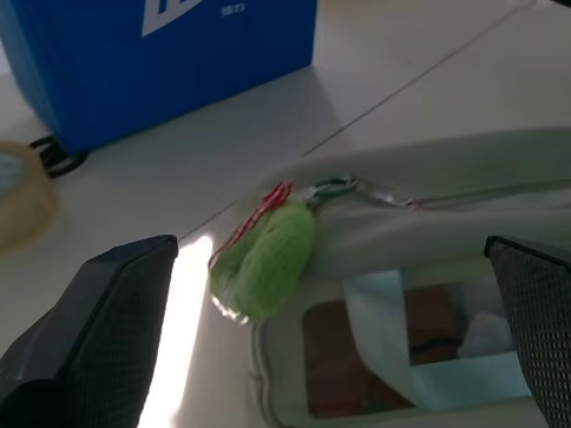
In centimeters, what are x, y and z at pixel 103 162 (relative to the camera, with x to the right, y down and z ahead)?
(-16.1, -4.6, 41.3)

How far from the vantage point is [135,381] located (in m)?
0.075

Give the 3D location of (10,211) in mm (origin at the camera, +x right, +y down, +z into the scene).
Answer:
(-198, -2, 334)

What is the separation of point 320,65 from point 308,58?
0.058ft

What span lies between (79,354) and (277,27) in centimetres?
44.7

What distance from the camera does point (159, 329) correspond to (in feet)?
0.289

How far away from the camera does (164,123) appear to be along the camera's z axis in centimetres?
45.1

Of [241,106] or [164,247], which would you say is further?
[241,106]

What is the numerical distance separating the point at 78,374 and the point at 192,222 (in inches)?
12.06

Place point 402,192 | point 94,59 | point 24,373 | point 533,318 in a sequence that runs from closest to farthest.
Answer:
point 24,373 < point 533,318 < point 402,192 < point 94,59

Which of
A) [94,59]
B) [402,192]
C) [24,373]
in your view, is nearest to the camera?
[24,373]

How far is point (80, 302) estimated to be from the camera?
68 millimetres

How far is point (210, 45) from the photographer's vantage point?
421 millimetres

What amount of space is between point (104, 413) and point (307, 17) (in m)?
0.470

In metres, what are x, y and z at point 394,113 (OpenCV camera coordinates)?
(0.107, -0.099, 0.459)

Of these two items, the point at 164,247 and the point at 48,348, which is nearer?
the point at 48,348

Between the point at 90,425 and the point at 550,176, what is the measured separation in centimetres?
23.1

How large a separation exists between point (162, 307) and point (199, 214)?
0.283 m

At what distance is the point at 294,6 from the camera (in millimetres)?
454

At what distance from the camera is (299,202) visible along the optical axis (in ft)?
0.590

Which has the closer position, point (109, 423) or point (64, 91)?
point (109, 423)

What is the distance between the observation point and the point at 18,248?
0.345 metres

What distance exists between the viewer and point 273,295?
0.533 feet
